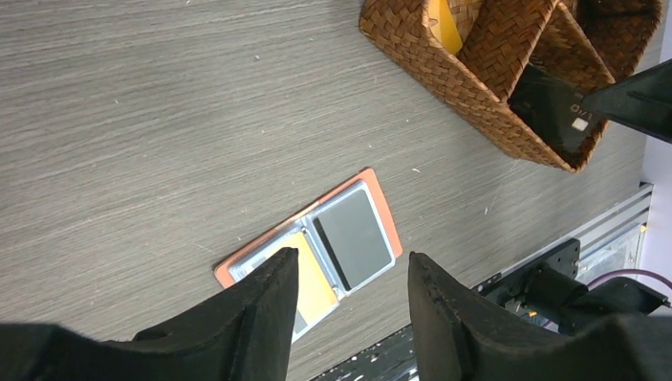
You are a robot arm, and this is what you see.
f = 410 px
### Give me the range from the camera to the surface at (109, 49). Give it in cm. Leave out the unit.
25.8

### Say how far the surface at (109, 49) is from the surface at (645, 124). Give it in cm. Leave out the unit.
38.7

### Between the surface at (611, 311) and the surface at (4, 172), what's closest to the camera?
surface at (4, 172)

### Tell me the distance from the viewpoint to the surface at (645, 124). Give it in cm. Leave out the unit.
31.4

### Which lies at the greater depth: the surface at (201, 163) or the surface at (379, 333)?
surface at (379, 333)

